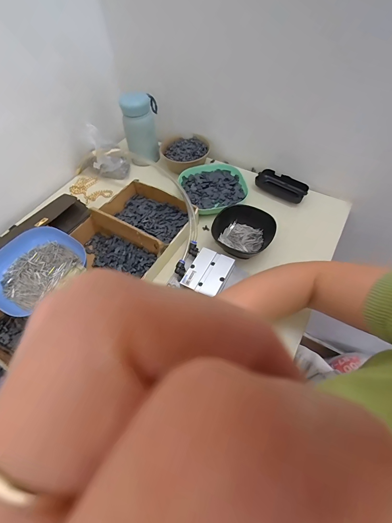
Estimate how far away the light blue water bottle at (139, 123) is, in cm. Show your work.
Opposite edges: (142, 92), (145, 158)
Actual size ~ 15.3 cm
Apparent size = sqrt((145 - 142)**2 + (158 - 92)**2) = 66 px
Focal length ~ 270 px
Distance = focal length * actual size / apparent size = 270 * 15.3 / 66 = 62.6 cm
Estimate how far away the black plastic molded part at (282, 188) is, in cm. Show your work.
Opposite edges: (256, 176), (304, 196)
Actual size ~ 11.2 cm
Apparent size = sqrt((304 - 256)**2 + (196 - 176)**2) = 52 px
Distance = focal length * actual size / apparent size = 270 * 11.2 / 52 = 58.2 cm
